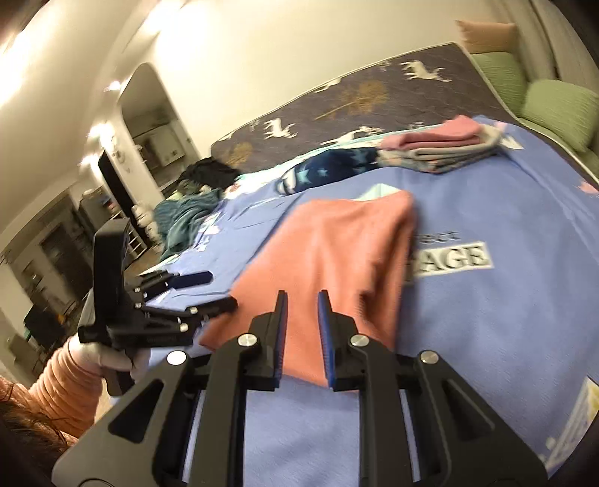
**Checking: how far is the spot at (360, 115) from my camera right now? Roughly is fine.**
105 cm.

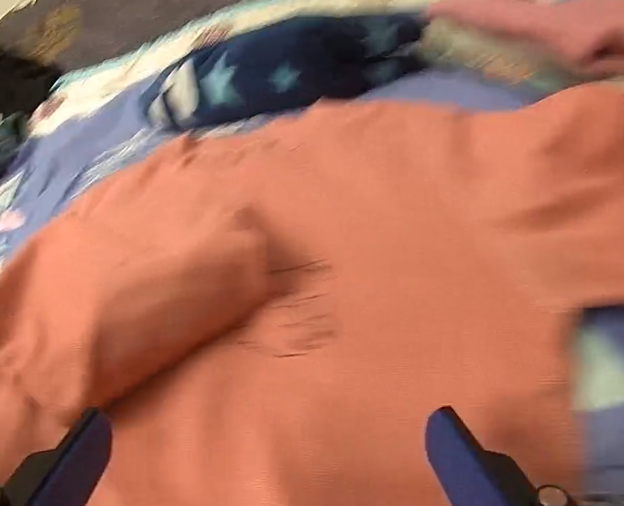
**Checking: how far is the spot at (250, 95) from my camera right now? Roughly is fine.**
37 cm.

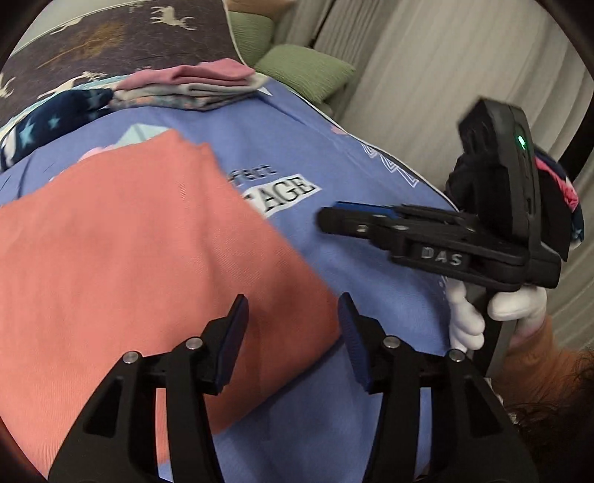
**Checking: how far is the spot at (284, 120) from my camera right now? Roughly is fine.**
36 cm.

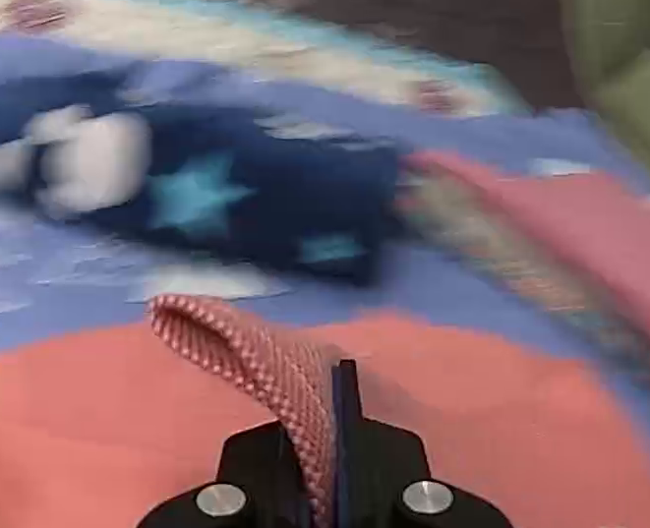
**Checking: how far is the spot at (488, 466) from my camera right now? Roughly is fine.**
30 cm.

